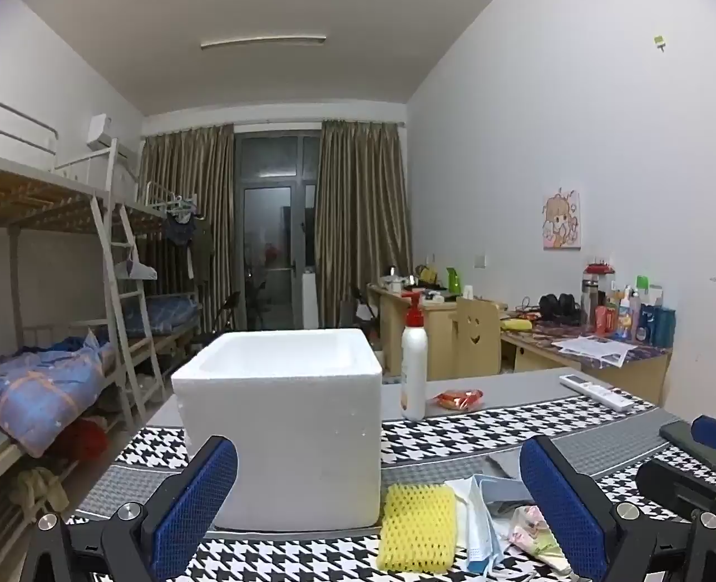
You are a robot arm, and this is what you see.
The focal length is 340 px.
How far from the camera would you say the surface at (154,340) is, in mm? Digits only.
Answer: 2485
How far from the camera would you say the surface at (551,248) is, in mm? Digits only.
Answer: 1660
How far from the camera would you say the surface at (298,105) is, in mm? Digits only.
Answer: 3825
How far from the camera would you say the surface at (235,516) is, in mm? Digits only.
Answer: 253
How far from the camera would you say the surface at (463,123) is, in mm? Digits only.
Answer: 2592
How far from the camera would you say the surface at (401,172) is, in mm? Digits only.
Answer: 4055
